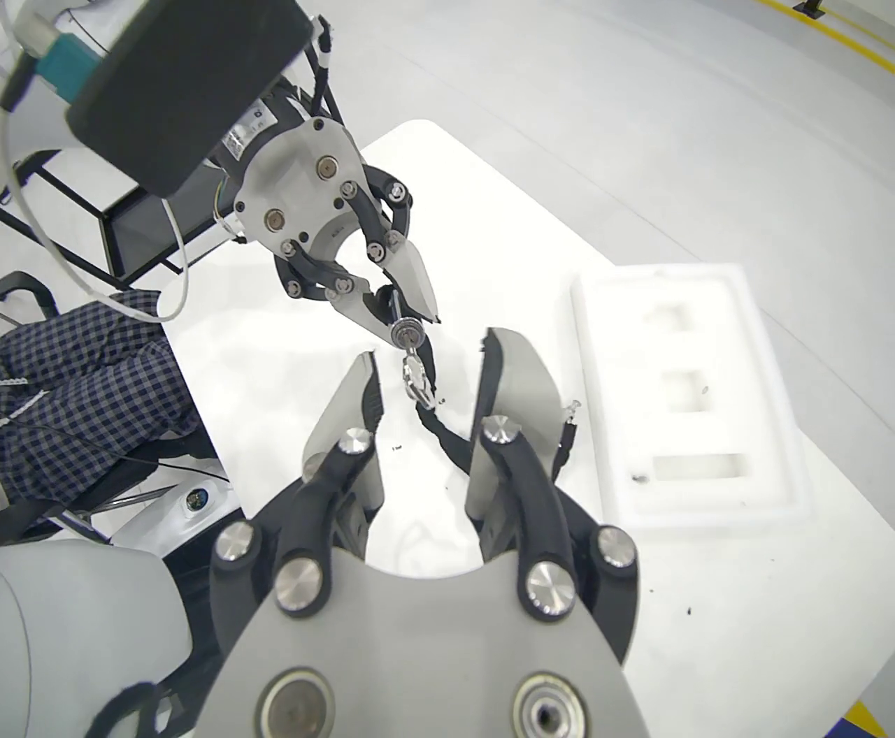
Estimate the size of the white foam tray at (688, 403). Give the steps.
Real size ~ 30.4 cm
Edges: (672, 265), (709, 525)
Size in pixels = sqrt((709 - 672)**2 + (525 - 265)**2) = 263 px
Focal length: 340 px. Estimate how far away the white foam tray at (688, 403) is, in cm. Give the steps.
Depth = focal length * real size / size in pixels = 340 * 30.4 / 263 = 39.3 cm
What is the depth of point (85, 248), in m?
1.596
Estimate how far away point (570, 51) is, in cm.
155.2
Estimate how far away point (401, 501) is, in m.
0.405
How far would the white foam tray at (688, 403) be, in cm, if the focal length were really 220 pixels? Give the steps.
Depth = focal length * real size / size in pixels = 220 * 30.4 / 263 = 25.4 cm
